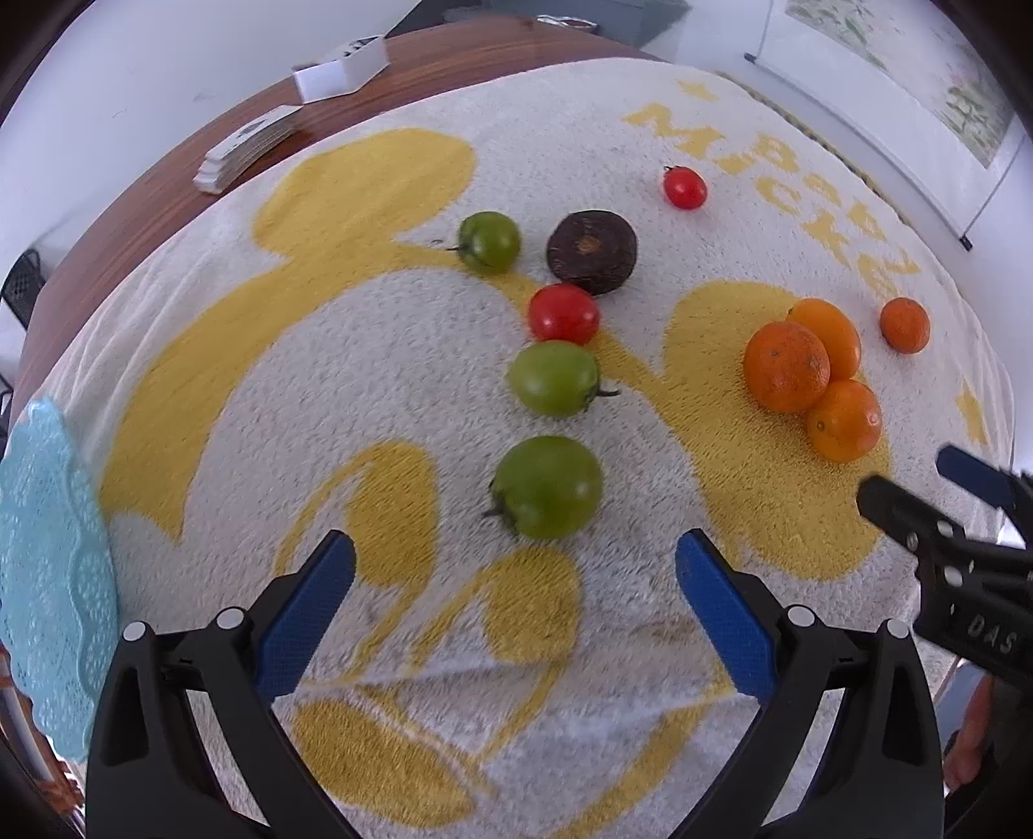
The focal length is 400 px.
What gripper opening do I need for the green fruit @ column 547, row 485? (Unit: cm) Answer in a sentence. The width of the green fruit @ column 547, row 485 is 3.3 cm.
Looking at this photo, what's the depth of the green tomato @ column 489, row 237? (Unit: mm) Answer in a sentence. Measured from the camera, the green tomato @ column 489, row 237 is 156 mm away.
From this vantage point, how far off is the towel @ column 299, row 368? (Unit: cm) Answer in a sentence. Relative to the camera, the towel @ column 299, row 368 sits at a depth of 16.0 cm.
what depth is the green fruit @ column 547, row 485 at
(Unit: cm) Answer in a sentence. The camera is separated from the green fruit @ column 547, row 485 by 11.2 cm.
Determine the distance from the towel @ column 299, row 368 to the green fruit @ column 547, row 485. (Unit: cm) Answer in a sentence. The actual distance between the towel @ column 299, row 368 and the green fruit @ column 547, row 485 is close to 12.4 cm.
